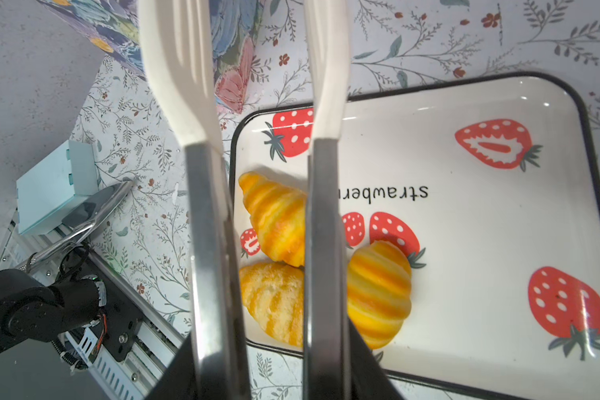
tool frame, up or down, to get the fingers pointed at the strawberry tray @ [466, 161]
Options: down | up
down
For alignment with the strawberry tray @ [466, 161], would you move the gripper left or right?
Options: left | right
right
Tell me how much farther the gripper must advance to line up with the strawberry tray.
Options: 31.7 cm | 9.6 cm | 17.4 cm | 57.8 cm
17.4 cm
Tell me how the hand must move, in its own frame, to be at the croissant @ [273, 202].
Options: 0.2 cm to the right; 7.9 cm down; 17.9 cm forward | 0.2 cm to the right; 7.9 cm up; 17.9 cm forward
0.2 cm to the right; 7.9 cm down; 17.9 cm forward
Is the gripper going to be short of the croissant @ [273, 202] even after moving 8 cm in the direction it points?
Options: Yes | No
Yes
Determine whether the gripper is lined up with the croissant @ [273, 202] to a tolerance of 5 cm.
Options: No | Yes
No
